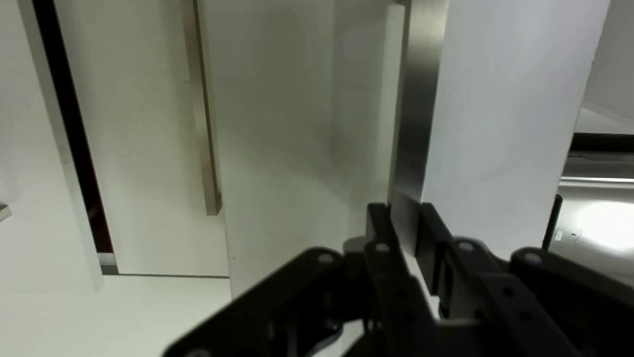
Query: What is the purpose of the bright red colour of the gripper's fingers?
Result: The fingers are black, not red.
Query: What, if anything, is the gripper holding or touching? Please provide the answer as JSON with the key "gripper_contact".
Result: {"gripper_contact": "long metal handle"}
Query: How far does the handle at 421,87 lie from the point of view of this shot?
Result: 0.150m
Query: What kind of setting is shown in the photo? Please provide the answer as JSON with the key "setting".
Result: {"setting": "close view of white cabinet or drawer fronts"}
